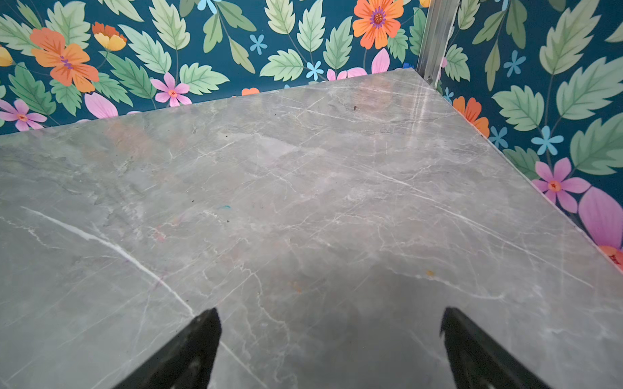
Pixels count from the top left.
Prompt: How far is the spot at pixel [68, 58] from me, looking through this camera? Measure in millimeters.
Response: About 373 mm.

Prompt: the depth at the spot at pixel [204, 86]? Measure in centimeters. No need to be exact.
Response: Roughly 42 cm from the viewpoint.

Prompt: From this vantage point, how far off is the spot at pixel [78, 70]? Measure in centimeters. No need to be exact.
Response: It's about 38 cm away.

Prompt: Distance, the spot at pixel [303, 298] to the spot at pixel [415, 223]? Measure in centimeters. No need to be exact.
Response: Just about 12 cm.

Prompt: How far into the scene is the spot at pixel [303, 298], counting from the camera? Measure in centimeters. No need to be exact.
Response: Approximately 18 cm.

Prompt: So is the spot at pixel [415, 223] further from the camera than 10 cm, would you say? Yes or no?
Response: yes

